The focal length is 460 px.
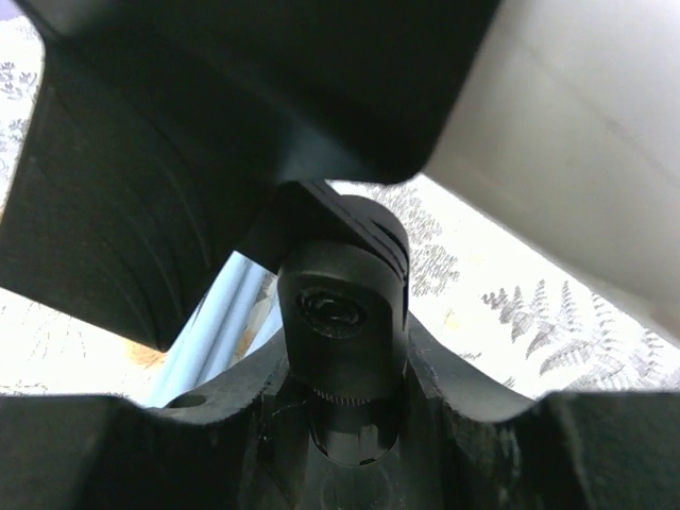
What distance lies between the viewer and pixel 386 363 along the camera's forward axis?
9.3 centimetres

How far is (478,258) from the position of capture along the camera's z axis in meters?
0.334

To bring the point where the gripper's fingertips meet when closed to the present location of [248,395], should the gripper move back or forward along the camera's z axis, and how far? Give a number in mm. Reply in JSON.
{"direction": "back", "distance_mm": 71}

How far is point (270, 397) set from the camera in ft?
0.250

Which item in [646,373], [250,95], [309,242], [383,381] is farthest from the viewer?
[646,373]

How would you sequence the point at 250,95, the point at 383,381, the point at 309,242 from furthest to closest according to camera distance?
the point at 383,381 > the point at 309,242 > the point at 250,95

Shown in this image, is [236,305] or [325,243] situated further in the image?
[236,305]

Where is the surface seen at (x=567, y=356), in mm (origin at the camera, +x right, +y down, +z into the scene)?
(146, 65, 288)

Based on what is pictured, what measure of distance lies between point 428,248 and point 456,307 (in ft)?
0.173

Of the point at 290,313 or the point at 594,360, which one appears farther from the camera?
the point at 594,360

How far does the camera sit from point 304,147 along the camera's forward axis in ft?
0.171

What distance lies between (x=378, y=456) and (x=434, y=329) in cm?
19.3

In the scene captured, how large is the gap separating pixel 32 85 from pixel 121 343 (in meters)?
0.315

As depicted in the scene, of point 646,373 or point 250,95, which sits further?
point 646,373

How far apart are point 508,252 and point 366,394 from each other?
269 millimetres

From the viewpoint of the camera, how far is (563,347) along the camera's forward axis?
291 mm

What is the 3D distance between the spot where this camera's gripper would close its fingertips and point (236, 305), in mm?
166

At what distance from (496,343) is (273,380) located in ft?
0.781

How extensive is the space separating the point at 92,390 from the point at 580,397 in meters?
0.293

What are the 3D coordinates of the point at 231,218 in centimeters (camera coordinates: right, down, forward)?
(-1.5, -0.5, 6.3)

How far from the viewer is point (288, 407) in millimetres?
88

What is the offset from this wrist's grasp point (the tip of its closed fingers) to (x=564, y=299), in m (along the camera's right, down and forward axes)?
(0.153, 0.011, 0.165)

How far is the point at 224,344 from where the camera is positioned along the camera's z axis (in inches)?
11.16

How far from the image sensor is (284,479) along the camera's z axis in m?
0.084

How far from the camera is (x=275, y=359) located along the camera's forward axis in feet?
0.321

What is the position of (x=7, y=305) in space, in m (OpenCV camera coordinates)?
(-0.215, 0.033, 0.302)

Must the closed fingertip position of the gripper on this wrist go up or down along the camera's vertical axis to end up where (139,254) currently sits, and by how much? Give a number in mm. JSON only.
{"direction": "up", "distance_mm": 20}
